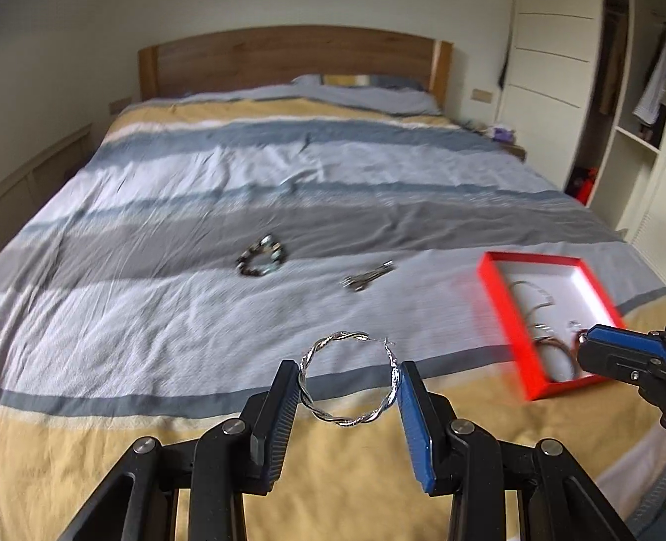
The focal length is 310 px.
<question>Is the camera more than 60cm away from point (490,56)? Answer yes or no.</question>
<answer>Yes.</answer>
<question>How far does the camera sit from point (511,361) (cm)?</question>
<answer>It's about 28.6cm away.</answer>
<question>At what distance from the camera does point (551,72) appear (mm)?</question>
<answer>Close to 1191mm.</answer>
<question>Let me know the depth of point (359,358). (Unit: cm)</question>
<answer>About 29.0cm from the camera.</answer>
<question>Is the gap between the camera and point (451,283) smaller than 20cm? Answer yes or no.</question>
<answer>No.</answer>
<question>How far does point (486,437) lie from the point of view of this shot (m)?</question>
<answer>The depth is 0.067m.</answer>
